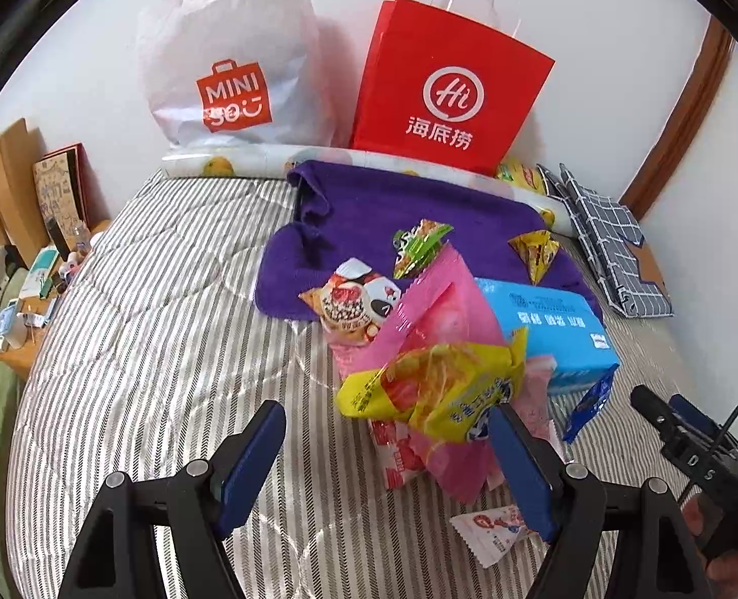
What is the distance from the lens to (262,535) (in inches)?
5.09

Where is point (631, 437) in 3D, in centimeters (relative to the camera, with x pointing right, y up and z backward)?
(27.5, -13.9, -21.6)

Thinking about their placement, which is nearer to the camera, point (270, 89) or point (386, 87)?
point (270, 89)

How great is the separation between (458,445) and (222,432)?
14.0 centimetres

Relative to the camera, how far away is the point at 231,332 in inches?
8.58

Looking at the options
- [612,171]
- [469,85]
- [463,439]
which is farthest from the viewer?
[612,171]

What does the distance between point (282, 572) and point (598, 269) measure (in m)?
0.530

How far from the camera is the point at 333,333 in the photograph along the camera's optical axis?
0.595ft

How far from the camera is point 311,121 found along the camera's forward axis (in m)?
0.362

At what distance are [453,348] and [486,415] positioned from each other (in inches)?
1.39

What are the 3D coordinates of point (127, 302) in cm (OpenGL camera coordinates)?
(-21.1, 0.2, -21.1)

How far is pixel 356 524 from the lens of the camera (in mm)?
145

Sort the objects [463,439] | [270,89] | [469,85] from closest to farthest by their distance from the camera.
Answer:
1. [463,439]
2. [270,89]
3. [469,85]

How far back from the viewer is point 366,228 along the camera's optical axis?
0.336 m

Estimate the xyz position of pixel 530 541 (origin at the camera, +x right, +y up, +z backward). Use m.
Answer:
(0.110, -0.167, -0.145)

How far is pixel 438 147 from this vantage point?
1.359 ft

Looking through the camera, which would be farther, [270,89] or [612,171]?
[612,171]

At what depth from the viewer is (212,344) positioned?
208 millimetres

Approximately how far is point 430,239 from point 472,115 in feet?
0.866

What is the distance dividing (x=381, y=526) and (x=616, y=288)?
1.481 feet

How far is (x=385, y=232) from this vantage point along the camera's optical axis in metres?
0.339

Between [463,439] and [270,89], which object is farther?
[270,89]

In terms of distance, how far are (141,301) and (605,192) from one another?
90.6 centimetres
